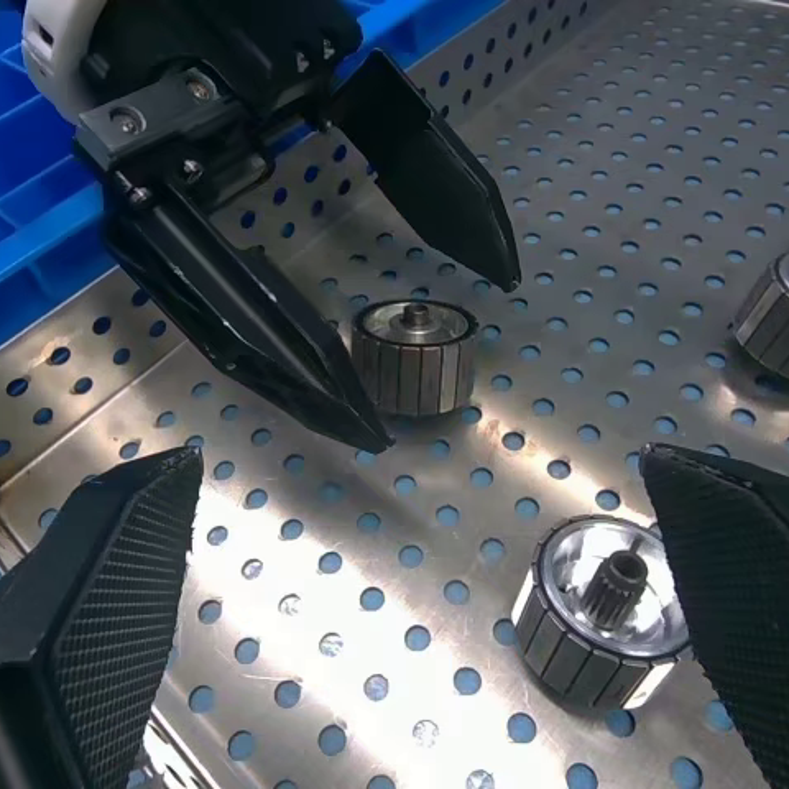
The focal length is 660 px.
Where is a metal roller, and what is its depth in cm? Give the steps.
Position in the image: (413, 346)
Edges: (414, 301), (414, 416)
Apparent size = 416 - 301 = 115 px
True size ≈ 3.4 cm
Depth = focal length * true size / apparent size = 660 * 3.4 / 115 = 19.5 cm
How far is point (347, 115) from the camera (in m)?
0.203
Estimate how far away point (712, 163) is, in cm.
26.8
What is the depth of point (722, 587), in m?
0.081
